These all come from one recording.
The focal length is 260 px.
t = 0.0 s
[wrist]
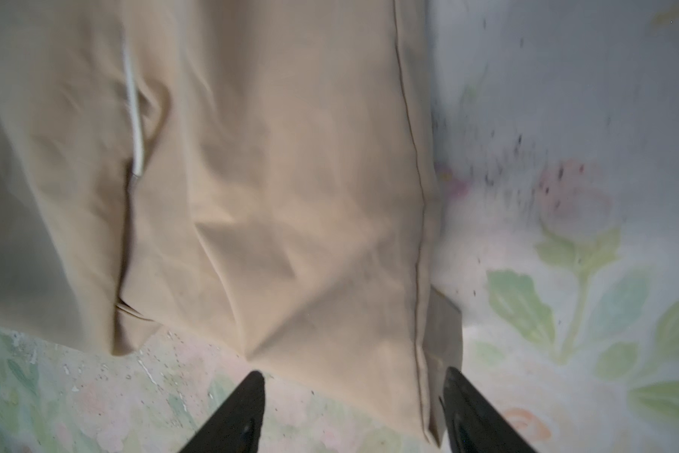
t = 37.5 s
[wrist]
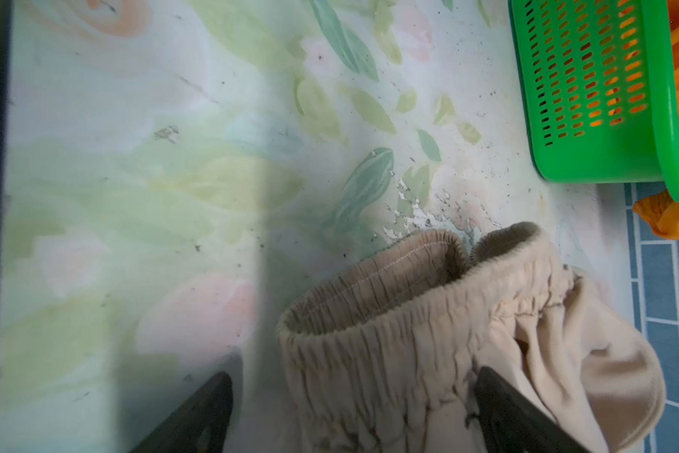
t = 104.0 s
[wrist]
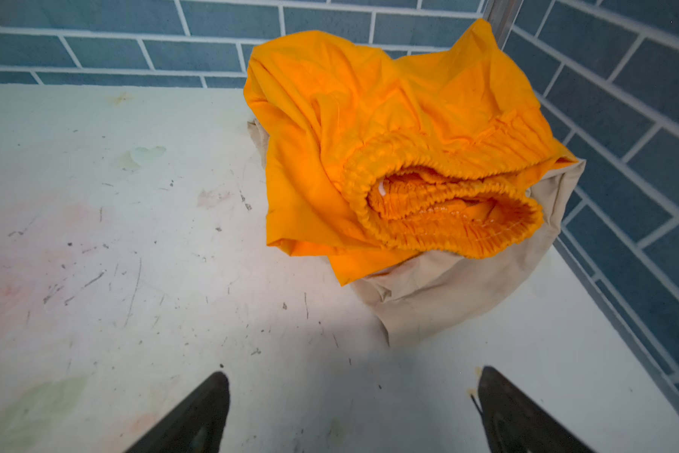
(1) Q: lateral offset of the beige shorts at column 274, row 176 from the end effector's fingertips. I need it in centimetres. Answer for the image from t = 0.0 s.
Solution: Compared with the fingertips, the beige shorts at column 274, row 176 sit off to the side by 4.3 cm left.
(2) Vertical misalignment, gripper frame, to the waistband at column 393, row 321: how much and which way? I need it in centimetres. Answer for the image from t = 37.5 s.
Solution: In tool coordinates, the vertical delta from the gripper's pointing axis to the waistband at column 393, row 321 is 2.5 cm up.
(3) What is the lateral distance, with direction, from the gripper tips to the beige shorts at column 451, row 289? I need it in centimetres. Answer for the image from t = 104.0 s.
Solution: Compared with the fingertips, the beige shorts at column 451, row 289 sit off to the side by 8.3 cm right.
